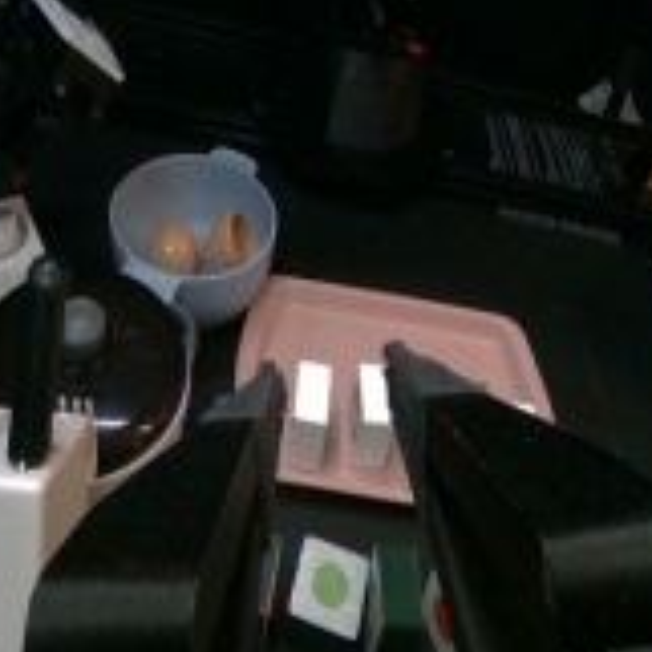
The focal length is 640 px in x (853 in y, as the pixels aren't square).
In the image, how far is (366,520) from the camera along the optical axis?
0.400 metres

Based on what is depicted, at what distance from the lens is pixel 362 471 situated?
1.349 ft

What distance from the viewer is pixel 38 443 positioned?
223 mm

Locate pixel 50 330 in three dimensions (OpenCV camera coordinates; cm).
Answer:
(-9.7, 0.1, 22.2)

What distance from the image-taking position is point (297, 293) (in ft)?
1.645

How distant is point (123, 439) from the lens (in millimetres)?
326

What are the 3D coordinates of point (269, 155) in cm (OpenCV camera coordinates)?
(-5.6, -12.7, 62.3)

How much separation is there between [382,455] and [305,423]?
57mm

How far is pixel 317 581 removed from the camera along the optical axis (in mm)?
342

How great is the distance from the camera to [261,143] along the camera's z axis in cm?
62.3

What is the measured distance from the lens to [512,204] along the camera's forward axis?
0.646m

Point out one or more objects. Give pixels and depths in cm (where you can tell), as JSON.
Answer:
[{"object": "pink tray", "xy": [475, 354], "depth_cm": 50.2}, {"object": "white bowl", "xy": [196, 224]}]
